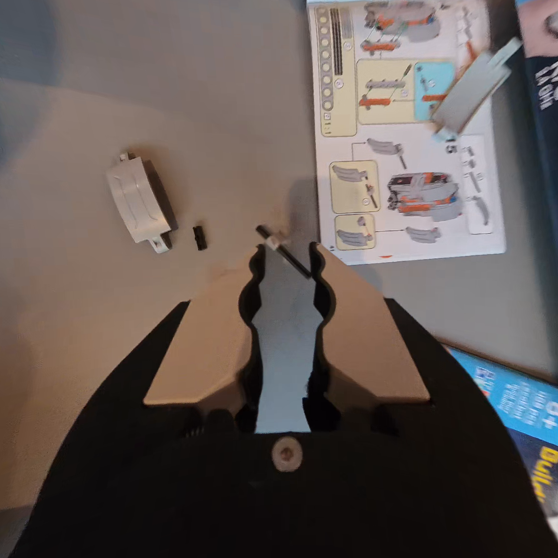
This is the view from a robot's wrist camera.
**Question:** How much distance lies between pixel [524, 104] and pixel [330, 79], point to point (inches)? No need to be exact. Spell it out.
**Answer:** six inches

**Question:** Pixel [524, 104] — depth (inches)? No need to be exact. Spell it out.
**Answer:** seven inches

**Question:** Is pixel [181, 270] less than 10 inches away from where the picture was taken? Return a boolean.
**Answer:** true

**Question:** Tell me the distance from the camera to pixel [330, 79]. Report lengths in inches. No need to be exact. Spell it out.
**Answer:** seven inches

**Question:** Estimate the distance that separates pixel [291, 62] and pixel [90, 63]. Report lengths in inches. No need to be exact. Spell it out.
**Answer:** five inches

**Question:** Estimate how far from the lens pixel [320, 368] is. Report lengths in inches. No need to be exact. Spell it out.
**Answer:** three inches

**Question:** In this picture, how far from the camera is pixel [291, 62] (inches)? No need to be exact. Spell it out.
**Answer:** seven inches

**Question:** Checking: how far is pixel [489, 88] from pixel [320, 368] (inches)? No need to be exact. Spell it out.
**Answer:** nine inches

